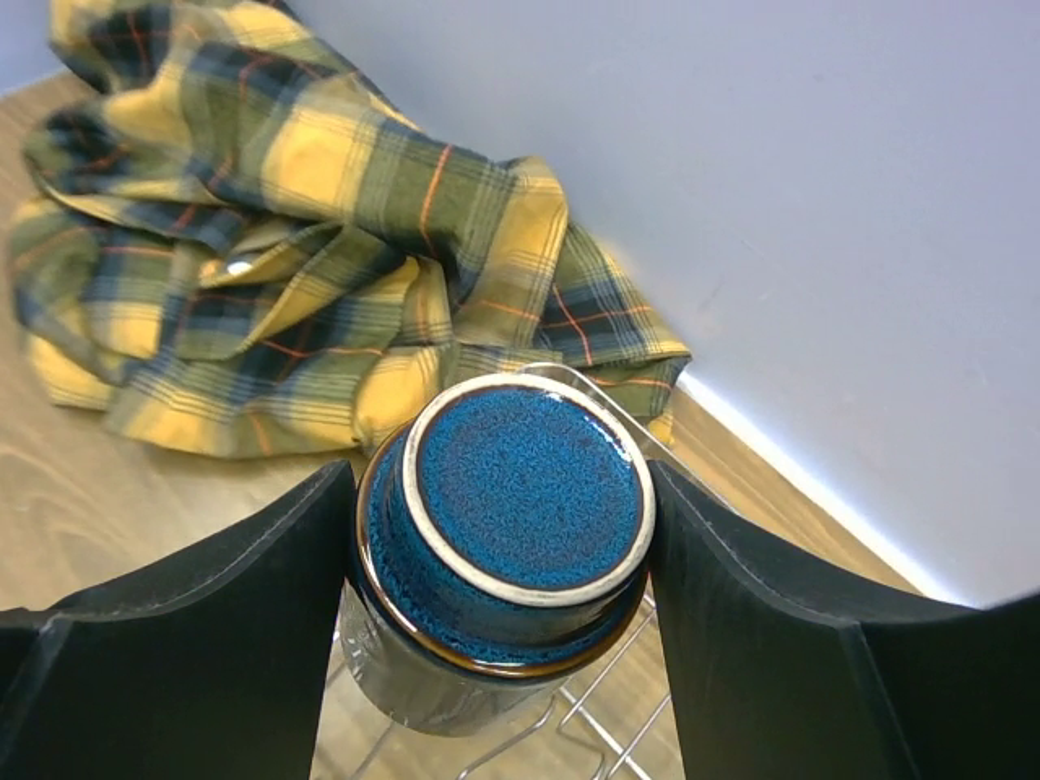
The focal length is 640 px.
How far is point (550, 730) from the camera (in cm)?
30.8
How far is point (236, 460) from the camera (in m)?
0.349
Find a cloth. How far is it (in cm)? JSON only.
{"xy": [254, 268], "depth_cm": 32.5}
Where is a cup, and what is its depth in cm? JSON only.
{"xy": [504, 520], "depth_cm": 10.9}
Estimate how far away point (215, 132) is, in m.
0.361
